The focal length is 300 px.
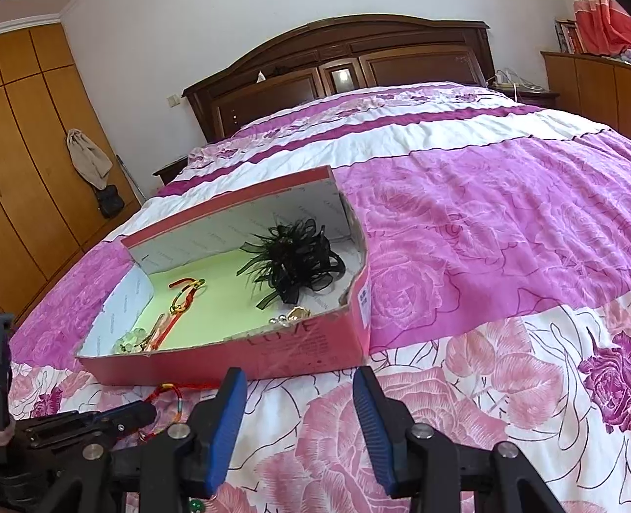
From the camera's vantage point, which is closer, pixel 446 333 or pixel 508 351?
pixel 508 351

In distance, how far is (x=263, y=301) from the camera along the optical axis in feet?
0.86

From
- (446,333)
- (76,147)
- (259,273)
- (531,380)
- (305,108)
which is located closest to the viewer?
(531,380)

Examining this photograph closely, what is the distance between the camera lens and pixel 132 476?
0.05 metres

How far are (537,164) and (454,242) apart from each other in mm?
267

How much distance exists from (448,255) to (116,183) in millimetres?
2549

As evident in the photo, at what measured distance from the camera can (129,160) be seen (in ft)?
6.85

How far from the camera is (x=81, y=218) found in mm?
1691

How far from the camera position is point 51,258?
1410mm

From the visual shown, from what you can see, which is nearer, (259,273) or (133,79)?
(259,273)

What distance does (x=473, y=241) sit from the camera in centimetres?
23.8

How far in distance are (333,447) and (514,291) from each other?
0.16m

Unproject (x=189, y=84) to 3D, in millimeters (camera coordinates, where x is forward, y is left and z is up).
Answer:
(1748, 848, 1249)

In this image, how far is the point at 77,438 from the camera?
0.12 m

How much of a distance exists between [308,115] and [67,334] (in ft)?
4.38

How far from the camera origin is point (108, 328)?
268 millimetres

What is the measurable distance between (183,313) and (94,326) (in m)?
0.10

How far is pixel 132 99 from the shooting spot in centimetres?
178.8

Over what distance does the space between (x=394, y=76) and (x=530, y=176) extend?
5.115ft

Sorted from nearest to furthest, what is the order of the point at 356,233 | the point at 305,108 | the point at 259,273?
the point at 356,233, the point at 259,273, the point at 305,108

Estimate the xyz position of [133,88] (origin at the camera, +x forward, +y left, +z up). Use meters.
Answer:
(1.740, 1.342, 1.354)

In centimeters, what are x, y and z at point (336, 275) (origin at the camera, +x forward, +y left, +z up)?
(26.1, -1.9, -1.6)

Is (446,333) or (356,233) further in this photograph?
(356,233)
